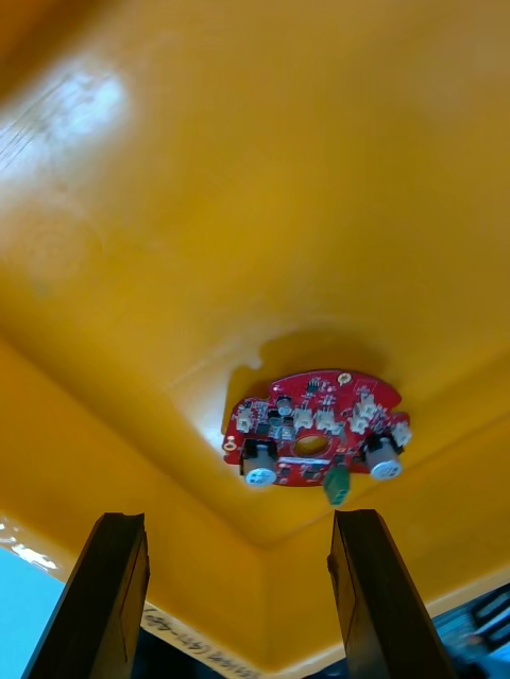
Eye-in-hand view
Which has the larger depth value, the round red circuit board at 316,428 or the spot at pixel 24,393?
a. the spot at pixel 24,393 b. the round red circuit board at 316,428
b
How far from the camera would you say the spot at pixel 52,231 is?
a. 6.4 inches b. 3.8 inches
a
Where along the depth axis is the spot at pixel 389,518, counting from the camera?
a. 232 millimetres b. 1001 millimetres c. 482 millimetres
a
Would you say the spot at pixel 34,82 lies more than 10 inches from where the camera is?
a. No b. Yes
a
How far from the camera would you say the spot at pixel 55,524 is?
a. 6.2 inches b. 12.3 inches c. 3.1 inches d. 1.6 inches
a
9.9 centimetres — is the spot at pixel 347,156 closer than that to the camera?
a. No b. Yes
a
